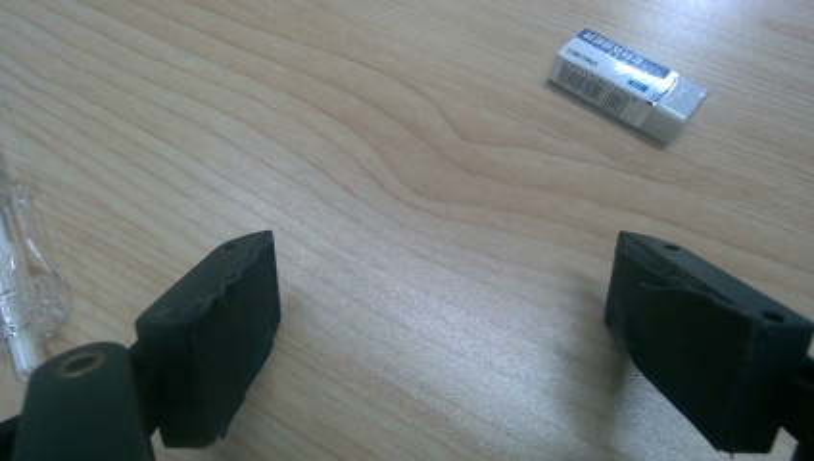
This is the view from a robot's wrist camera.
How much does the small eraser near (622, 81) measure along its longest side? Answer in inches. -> About 1.7in.
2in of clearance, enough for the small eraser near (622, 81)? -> Yes.
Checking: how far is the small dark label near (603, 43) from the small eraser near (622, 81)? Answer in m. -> About 0.016m.
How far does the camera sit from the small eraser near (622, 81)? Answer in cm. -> About 12.5cm.
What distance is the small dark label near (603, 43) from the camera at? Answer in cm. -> About 13.2cm.
